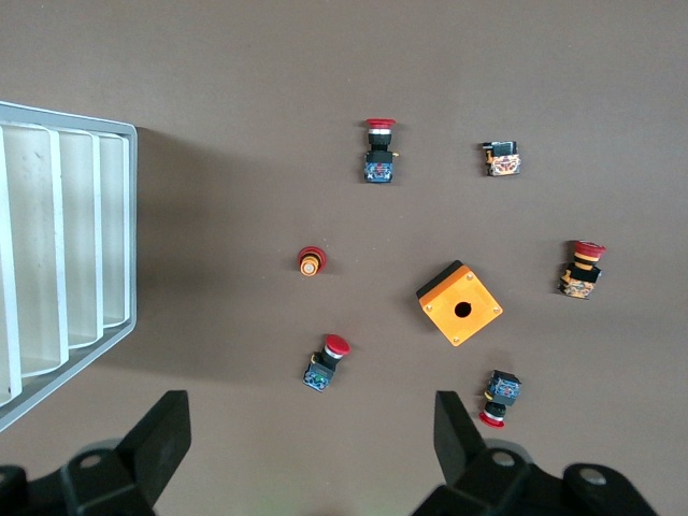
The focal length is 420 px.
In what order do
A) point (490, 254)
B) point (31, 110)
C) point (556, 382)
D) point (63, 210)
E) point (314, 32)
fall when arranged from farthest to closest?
point (556, 382), point (490, 254), point (314, 32), point (63, 210), point (31, 110)

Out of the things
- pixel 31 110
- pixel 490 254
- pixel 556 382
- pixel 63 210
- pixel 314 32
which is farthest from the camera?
pixel 556 382

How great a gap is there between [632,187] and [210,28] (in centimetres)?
58.4

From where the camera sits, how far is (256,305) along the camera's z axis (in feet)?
1.959

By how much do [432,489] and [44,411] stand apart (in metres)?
0.625

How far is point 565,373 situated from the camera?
619 mm

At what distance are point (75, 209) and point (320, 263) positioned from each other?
0.292 m

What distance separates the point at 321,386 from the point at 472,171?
1.185 ft

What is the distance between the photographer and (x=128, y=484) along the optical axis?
9.4 centimetres

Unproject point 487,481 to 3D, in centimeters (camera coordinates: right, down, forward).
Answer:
(3.3, 5.2, 9.8)

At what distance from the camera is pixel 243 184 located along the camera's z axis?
1.823 ft

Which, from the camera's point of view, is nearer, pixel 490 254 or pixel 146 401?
pixel 490 254

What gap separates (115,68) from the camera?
1.712ft

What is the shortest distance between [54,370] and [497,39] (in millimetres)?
642

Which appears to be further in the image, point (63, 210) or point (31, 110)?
point (63, 210)

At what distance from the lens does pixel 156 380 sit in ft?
2.060

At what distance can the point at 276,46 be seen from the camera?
0.514 metres

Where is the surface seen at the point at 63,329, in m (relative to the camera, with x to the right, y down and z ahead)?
(-0.310, 0.073, 0.451)

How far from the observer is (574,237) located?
0.569 m

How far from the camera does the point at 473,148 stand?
1.777 ft

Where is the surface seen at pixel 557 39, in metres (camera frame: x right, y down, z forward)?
(0.259, -0.276, 0.509)

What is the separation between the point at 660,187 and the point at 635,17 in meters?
0.214

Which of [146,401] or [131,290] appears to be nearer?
[131,290]
